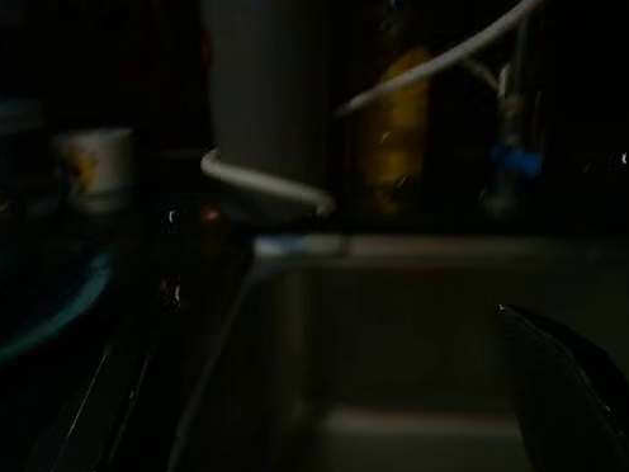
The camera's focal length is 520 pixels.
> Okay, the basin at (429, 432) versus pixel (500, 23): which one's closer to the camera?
Pixel (500, 23).
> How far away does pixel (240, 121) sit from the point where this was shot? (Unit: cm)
46.3 centimetres.
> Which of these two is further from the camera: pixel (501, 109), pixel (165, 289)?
Pixel (501, 109).
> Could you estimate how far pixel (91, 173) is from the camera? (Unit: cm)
51.8 centimetres.
